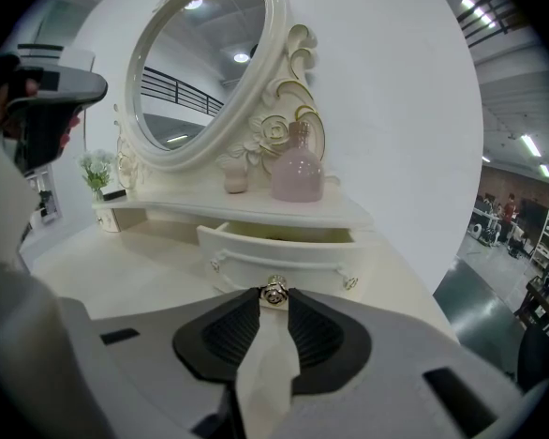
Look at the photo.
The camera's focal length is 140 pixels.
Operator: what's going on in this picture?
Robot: a gripper is reaching toward the knob of an open drawer on a white vanity with an ornate mirror, with a workspace visible off to the right.
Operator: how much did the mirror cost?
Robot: i can't tell its price from a photo.
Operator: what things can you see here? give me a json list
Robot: ["oval mirror with ornate frame", "white vanity table", "open drawer", "drawer knob", "pink bottle-shaped vase", "small pink vase", "white flowers with green stems", "black gripper fingers", "person in the background"]
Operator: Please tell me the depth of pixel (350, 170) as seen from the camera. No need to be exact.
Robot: ~254 millimeters.
